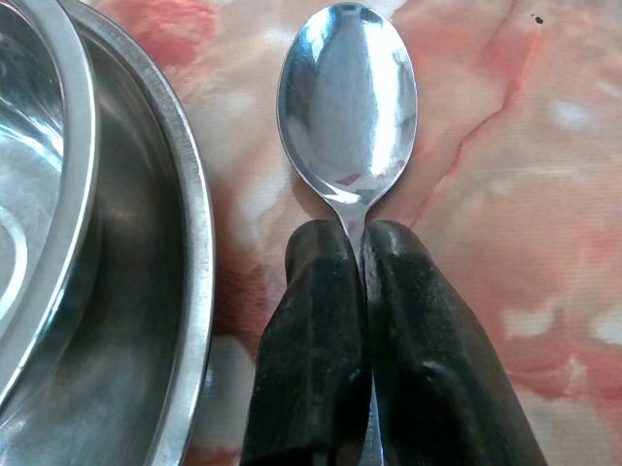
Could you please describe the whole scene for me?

A shiny metal spoon stands out between two black gripper fingers, with its bowl pointing away from them. On the left, shiny round metal dishes sit one inside the other. The surface beneath has a marbled pattern in red, pink and cream.

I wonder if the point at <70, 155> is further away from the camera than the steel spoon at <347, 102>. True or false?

false

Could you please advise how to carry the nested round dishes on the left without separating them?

Support from below, keeping them level.

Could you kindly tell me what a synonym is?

A synonym is a word that means the same, or nearly the same, as another word.

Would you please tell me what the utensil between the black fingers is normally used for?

Eating, stirring or scooping food.

